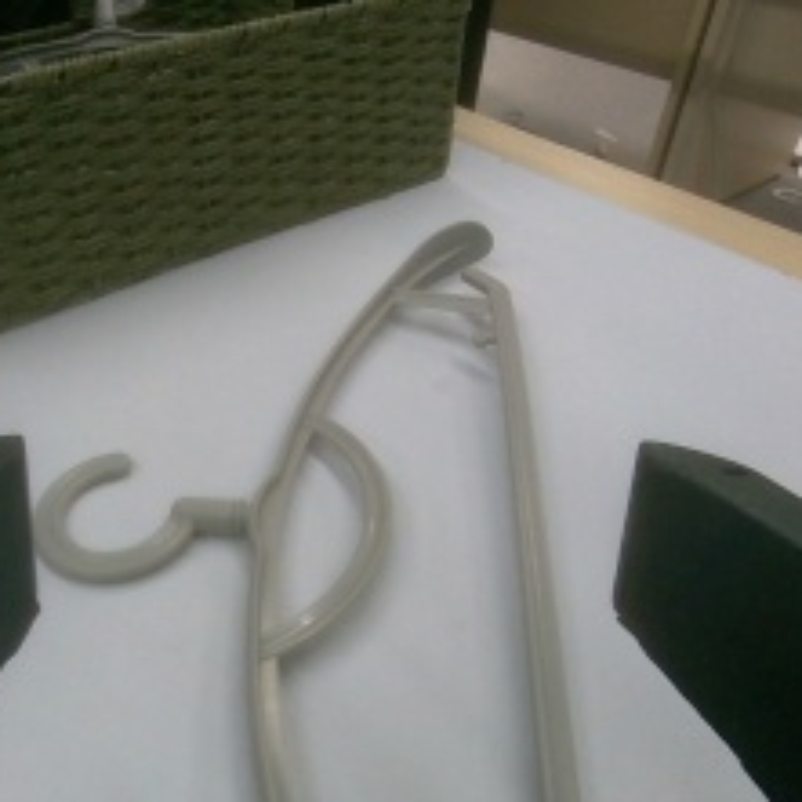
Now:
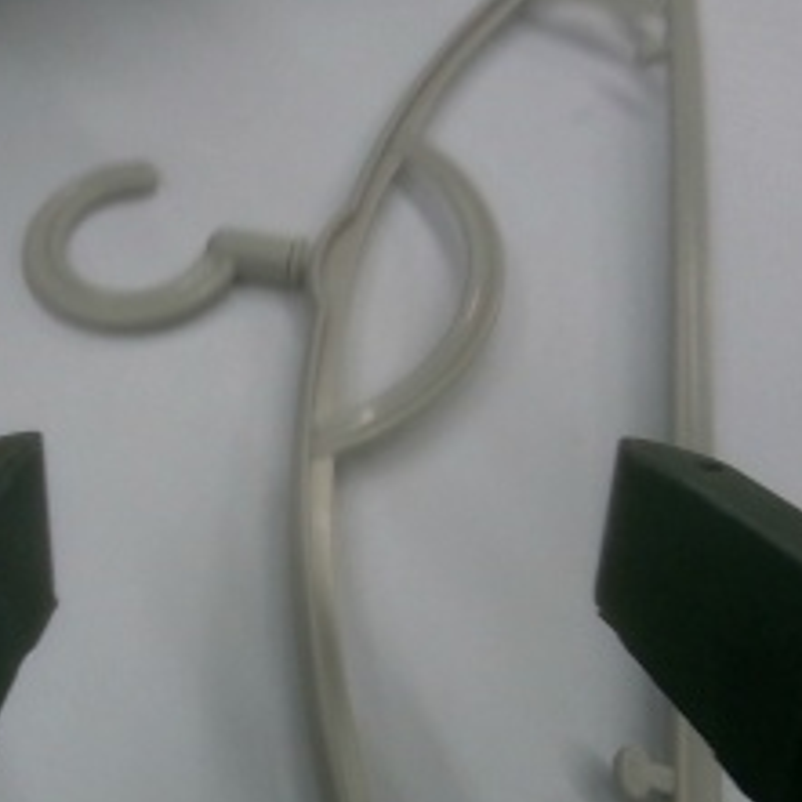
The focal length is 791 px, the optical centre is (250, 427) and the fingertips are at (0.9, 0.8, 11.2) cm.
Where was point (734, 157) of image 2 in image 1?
[555, 406]
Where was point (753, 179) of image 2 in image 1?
[569, 421]
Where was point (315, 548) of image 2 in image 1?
[267, 727]
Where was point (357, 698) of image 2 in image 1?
out of view
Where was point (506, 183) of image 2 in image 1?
[390, 441]
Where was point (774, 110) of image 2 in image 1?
[580, 369]
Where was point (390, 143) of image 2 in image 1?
[302, 419]
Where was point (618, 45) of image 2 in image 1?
[464, 331]
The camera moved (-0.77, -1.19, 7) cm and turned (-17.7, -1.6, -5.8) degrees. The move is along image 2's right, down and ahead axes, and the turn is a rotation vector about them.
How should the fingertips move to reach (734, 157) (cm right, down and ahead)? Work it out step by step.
Same point in image 1: (555, 406)
Lens distortion: small
With the camera's turn undone = (555, 406) rotated by (17.7, 1.6, 5.8) degrees = (611, 185)
Shift in x = 611 - 734 = -123 px
Pixels from centre = 611 - 250 = 361 px
Depth = (focal length * move right - pixels from centre * move ahead) / shift = (791 * (-0.77) - 361 * 7) / (-123) = (-609.07 - 2527) / (-123) = -3136.07 / (-123) = 25.5 cm
Right of the camera ≈ 15.8 cm
Down from the camera ≈ -8.8 cm
Offset = (right, down, depth) - fingertips = (15.8, -8.8, 25.5) - (0.9, 0.8, 11.2) = (14.9, -9.6, 14.3) cm
Would closing now pinch that exact spot? no
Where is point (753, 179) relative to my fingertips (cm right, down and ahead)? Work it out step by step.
Same point in image 1: (569, 421)
Lens distortion: small
With the camera's turn undone = (569, 421) rotated by (17.7, 1.6, 5.8) degrees = (622, 203)
Shift in x = 622 - 753 = -131 px
Pixels from centre = 622 - 250 = 372 px
Depth = (focal length * move right - pixels from centre * move ahead) / shift = (791 * (-0.77) - 372 * 7) / (-131) = (-609.07 - 2604) / (-131) = -3213.07 / (-131) = 24.5 cm
Right of the camera ≈ 15.7 cm
Down from the camera ≈ -7.8 cm
Offset = (right, down, depth) - fingertips = (15.7, -7.8, 24.5) - (0.9, 0.8, 11.2) = (14.8, -8.6, 13.3) cm
Would closing now pinch that exact spot? no
